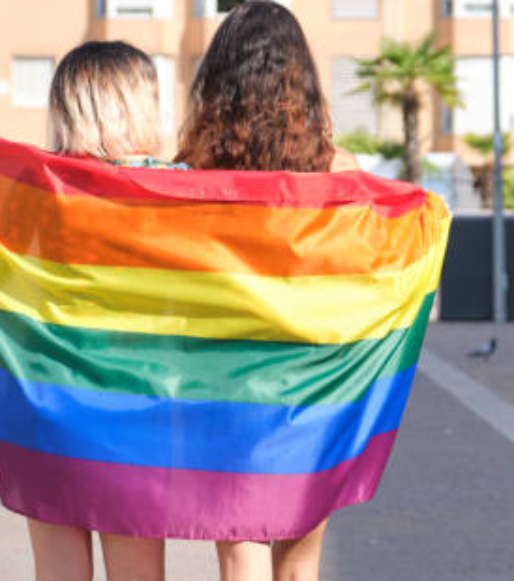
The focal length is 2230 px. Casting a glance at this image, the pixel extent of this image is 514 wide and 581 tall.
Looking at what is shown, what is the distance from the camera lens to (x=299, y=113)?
15.9 feet

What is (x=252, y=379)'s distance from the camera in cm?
485

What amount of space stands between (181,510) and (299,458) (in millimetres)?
285

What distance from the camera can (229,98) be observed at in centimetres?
486

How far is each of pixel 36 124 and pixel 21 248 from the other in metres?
59.5

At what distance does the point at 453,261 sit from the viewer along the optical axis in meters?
38.3

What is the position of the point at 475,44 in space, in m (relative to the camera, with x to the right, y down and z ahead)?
(6.28, -7.10, 64.77)

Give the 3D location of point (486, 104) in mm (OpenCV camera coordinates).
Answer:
(6562, -5329, 64252)

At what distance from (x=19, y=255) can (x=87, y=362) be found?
11.4 inches

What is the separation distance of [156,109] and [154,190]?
203mm

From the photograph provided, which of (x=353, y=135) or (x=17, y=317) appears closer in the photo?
(x=17, y=317)

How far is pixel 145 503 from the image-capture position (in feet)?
15.8

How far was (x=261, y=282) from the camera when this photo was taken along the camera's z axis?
4.88m

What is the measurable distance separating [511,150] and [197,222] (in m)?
60.9

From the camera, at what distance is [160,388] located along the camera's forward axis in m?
4.85

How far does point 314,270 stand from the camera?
4.90 metres

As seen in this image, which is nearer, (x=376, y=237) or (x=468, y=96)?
(x=376, y=237)

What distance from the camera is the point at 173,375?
15.9 ft

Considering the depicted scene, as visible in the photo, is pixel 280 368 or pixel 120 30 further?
pixel 120 30

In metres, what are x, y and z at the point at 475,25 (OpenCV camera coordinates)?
(6.30, -7.65, 64.92)

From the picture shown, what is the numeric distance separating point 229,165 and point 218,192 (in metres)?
0.08
